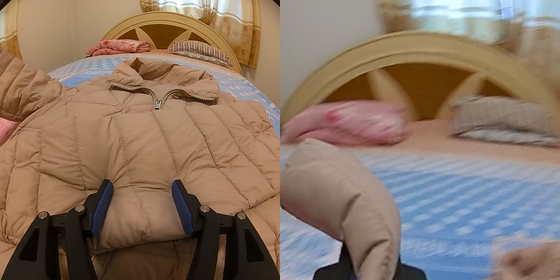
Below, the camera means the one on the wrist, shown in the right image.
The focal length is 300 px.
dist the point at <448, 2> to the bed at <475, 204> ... 1.28 m
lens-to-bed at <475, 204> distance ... 0.82 m
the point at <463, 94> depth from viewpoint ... 1.72 m
